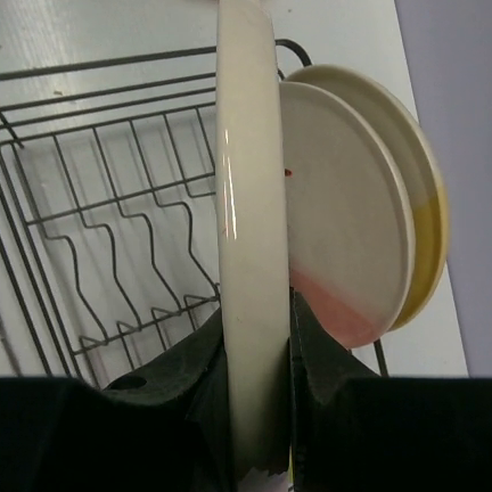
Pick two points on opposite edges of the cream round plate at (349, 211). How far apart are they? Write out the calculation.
Physical size ≈ 17.1 cm
Edge pixels: (344, 103), (357, 345)
Size in pixels = √((357 − 344)² + (345 − 103)²) = 242 px
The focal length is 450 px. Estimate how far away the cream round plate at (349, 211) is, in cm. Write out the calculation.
Distance = focal length × physical size ÷ size in pixels = 450 × 17.1 ÷ 242 = 31.8 cm
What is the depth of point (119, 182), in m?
0.389
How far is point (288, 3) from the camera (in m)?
0.459
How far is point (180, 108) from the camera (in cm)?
40.9
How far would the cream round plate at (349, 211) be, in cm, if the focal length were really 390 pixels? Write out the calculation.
Distance = focal length × physical size ÷ size in pixels = 390 × 17.1 ÷ 242 = 27.6 cm
